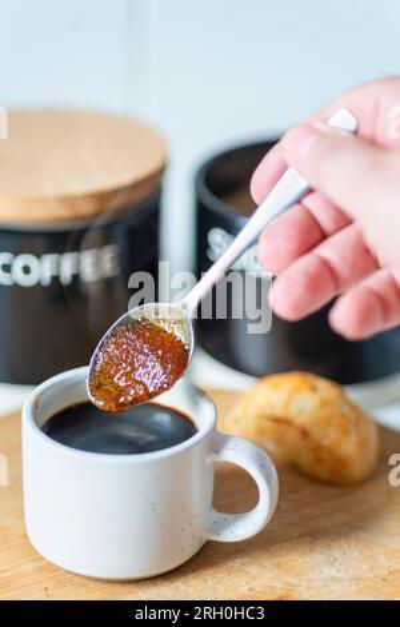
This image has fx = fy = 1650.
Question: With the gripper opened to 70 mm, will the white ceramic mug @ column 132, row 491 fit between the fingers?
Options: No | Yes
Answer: No

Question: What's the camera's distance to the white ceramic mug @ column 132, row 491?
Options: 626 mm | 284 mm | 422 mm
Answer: 626 mm

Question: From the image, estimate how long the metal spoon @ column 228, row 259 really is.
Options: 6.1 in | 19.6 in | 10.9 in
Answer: 6.1 in

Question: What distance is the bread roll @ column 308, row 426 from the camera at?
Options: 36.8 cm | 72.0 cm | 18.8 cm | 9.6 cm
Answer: 72.0 cm

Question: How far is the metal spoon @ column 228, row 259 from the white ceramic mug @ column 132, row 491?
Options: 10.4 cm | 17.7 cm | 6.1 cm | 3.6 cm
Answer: 10.4 cm

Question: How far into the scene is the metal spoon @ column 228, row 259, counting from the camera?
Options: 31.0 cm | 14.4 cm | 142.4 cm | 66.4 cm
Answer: 66.4 cm

